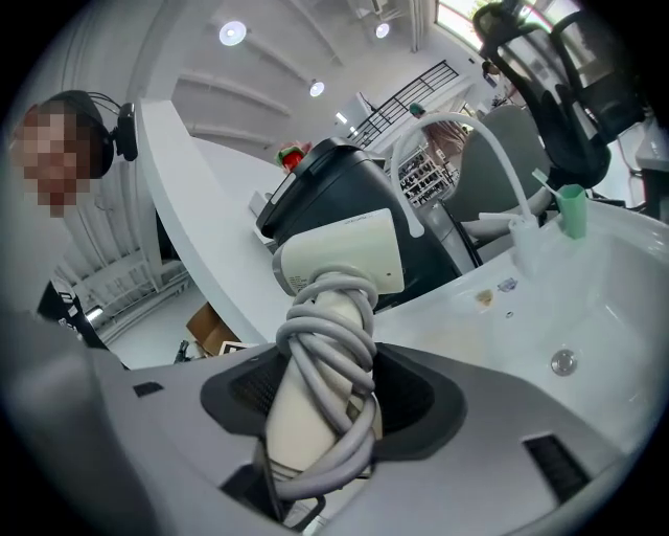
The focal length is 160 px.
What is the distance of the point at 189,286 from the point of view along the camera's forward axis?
115.06 inches

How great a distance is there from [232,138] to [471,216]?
613.9cm

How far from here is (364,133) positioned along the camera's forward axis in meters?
4.489

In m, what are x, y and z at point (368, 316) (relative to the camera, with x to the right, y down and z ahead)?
(0.023, 0.032, 0.095)

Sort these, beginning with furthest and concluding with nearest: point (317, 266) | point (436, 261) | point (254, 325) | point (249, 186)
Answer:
point (249, 186) > point (436, 261) > point (254, 325) > point (317, 266)

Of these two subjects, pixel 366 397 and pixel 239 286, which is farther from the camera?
pixel 239 286

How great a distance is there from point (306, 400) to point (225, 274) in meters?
0.490

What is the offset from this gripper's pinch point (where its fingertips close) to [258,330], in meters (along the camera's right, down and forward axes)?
(-0.213, 0.139, 0.318)

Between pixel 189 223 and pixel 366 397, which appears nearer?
pixel 366 397

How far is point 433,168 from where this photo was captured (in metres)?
4.086

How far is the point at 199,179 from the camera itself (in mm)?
494

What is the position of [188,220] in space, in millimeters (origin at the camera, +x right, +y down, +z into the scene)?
(-482, -152, 409)

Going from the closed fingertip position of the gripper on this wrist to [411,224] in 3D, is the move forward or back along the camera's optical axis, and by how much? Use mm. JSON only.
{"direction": "forward", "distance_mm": 187}

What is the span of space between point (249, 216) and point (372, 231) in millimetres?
2118

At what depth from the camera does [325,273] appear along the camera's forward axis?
0.106 meters

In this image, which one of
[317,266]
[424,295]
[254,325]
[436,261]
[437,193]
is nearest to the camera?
[317,266]

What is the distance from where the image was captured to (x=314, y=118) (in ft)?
14.095

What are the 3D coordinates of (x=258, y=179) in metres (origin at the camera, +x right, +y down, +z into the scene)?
(-1.244, -1.447, 2.323)

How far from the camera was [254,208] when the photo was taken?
6.143ft

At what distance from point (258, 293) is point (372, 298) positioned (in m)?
0.473

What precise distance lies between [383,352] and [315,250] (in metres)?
0.078

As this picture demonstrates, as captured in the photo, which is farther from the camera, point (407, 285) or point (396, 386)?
point (407, 285)

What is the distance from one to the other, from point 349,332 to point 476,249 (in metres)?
0.764

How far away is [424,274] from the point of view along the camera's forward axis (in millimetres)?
489

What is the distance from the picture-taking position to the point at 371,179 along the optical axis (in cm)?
46.6

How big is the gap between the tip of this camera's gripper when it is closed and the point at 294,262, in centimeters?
6.1

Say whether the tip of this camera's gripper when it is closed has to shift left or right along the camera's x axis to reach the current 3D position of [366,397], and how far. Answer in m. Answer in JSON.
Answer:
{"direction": "right", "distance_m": 0.025}
